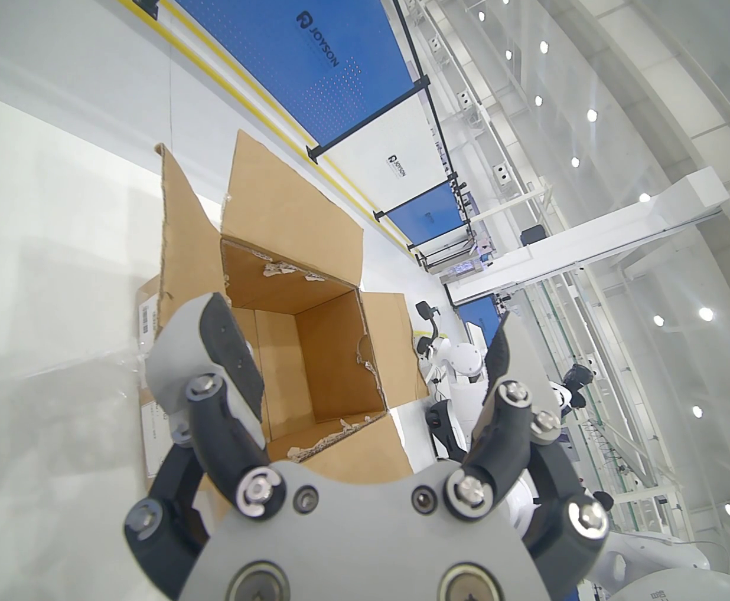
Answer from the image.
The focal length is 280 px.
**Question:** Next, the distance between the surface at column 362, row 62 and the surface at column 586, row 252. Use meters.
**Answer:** 5.51 meters

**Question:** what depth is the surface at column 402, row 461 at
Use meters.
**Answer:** 0.43 meters

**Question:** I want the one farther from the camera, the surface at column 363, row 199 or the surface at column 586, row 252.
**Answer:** The surface at column 586, row 252

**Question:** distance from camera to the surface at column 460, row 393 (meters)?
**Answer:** 0.67 meters

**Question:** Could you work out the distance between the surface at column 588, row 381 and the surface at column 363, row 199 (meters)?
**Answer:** 2.91 meters

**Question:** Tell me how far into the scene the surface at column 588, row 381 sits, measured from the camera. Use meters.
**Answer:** 2.40 meters

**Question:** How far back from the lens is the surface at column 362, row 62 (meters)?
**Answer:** 1.87 meters

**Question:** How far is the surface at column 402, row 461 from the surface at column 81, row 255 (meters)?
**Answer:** 0.51 meters

